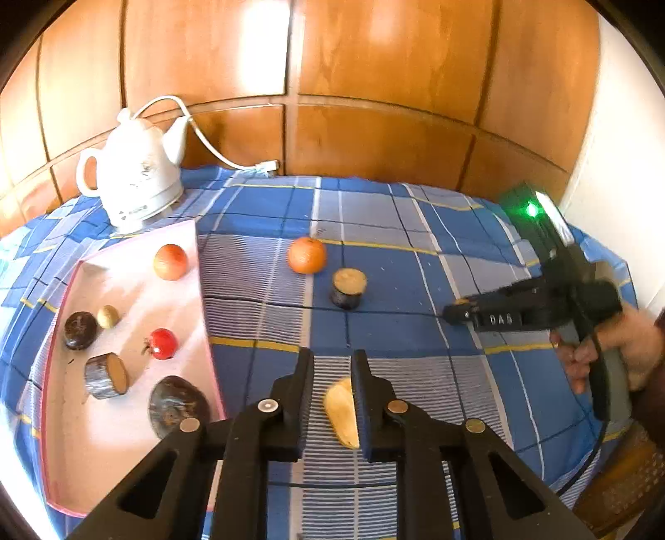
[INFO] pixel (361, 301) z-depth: 10 inches
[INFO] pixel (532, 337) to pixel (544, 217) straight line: 7 inches
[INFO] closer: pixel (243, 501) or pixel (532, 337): Pixel (243, 501)
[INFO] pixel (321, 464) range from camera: 6 inches
